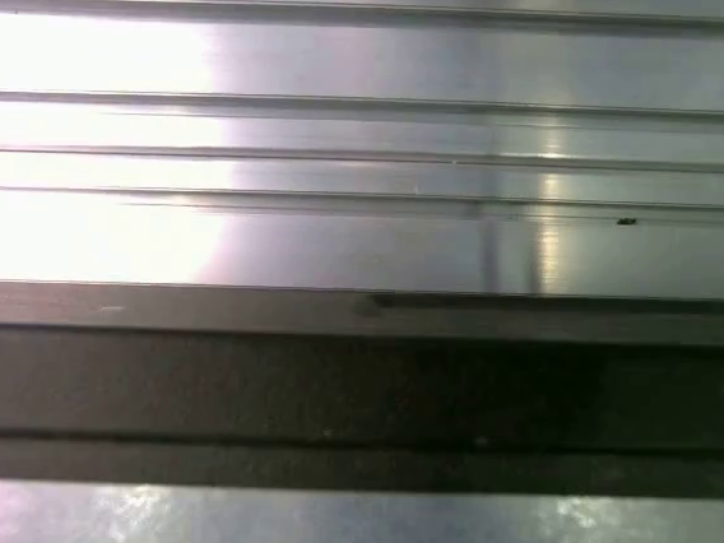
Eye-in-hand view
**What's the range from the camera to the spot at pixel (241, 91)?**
21.2 cm

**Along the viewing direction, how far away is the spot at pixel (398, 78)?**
21.2 cm

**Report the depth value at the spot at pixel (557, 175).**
21.6 cm

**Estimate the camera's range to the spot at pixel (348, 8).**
21.1 cm

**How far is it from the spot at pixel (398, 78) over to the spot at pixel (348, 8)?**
3.5 cm

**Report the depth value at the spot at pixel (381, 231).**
21.9 cm

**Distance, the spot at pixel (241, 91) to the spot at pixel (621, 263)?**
17.9 cm

